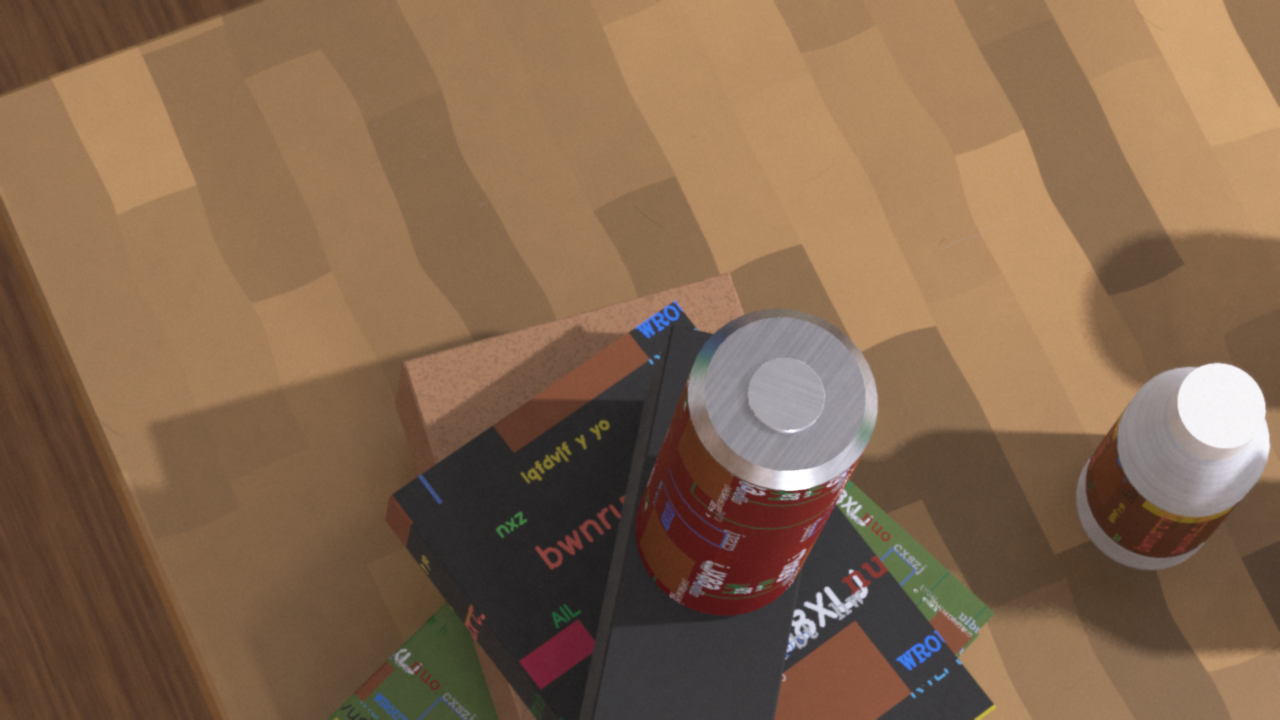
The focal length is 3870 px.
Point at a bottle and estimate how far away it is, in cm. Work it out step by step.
Position in the image: (1174, 465)
Edge pixels: (1119, 417), (1232, 509)
Size in pixels = sqrt((1232 - 1119)**2 + (509 - 417)**2) = 146 px
Physical size ~ 5.0 cm
Distance from the camera = focal length * physical size / size in pixels = 3870 * 5.0 / 146 = 132.5 cm
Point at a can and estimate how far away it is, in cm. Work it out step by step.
Position in the image: (747, 476)
Edge pixels: (668, 429), (838, 496)
Size in pixels = sqrt((838 - 668)**2 + (496 - 429)**2) = 183 px
Physical size ~ 5.2 cm
Distance from the camera = focal length * physical size / size in pixels = 3870 * 5.2 / 183 = 110.0 cm
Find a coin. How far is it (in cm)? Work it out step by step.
Position in the image: (785, 395)
Edge pixels: (750, 380), (820, 410)
Size in pixels = sqrt((820 - 750)**2 + (410 - 380)**2) = 76 px
Physical size ~ 2.1 cm
Distance from the camera = focal length * physical size / size in pixels = 3870 * 2.1 / 76 = 106.9 cm
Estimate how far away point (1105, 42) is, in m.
1.455
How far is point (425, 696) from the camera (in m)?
1.310
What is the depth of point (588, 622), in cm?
125.1
